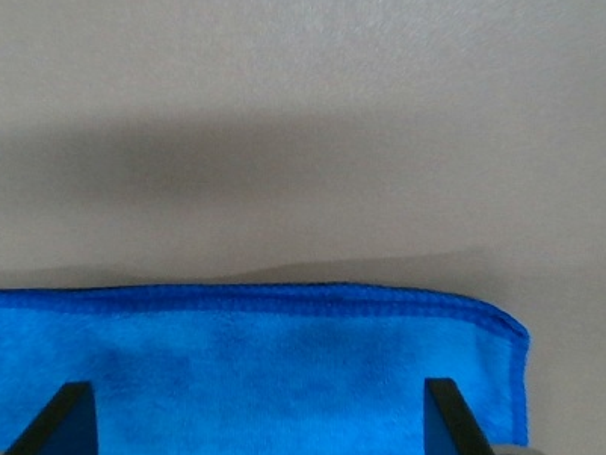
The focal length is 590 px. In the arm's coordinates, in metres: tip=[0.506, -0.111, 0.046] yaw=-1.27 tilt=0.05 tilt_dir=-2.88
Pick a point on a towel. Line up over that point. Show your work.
Towel: pixel (259, 405)
Where the gripper would land: (267, 326)
Gap right in the picture ≈ -0.003 m
Gap up in the picture ≈ -0.031 m
Picture right, in the arm's axes = (cos(yaw), sin(yaw)) = (cos(-1.27), sin(-1.27)) = (0.296, -0.955)
Picture up, in the arm's axes = (-sin(yaw), cos(yaw)) = (0.955, 0.296)
Move = gap right × picture right + gap up × picture up = -0.003 × (0.296, -0.955) + (-0.031) × (0.955, 0.296) = (-0.030, -0.006) m
New position = tip + move = (0.506, -0.111) + (-0.030, -0.006) = (0.476, -0.117) m
Length of the move = √((-0.030)² + (-0.006)²) = 0.031 m
Lined up before the move (within 0.02 m)? 0.031 ≥ 0.02, so no
